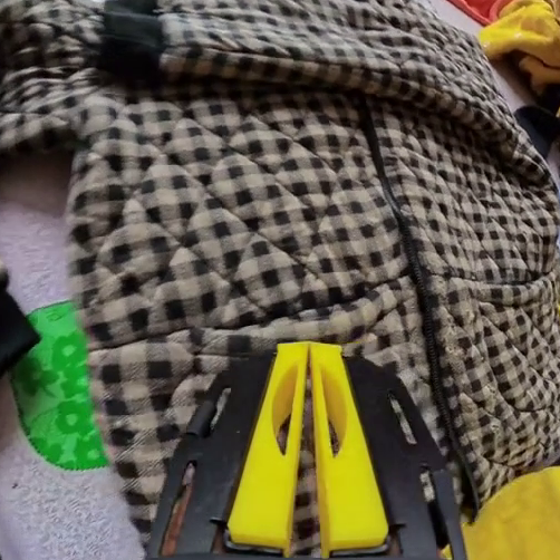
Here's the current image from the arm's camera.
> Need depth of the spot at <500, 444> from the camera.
Estimated at 19.8 cm.
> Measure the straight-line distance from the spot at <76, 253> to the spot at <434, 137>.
30.3 cm or so.
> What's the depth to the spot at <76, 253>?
Approximately 16.2 cm.
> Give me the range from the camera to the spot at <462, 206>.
Roughly 26.3 cm from the viewpoint.
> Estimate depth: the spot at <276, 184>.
I'd say 21.3 cm.
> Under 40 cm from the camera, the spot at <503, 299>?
yes
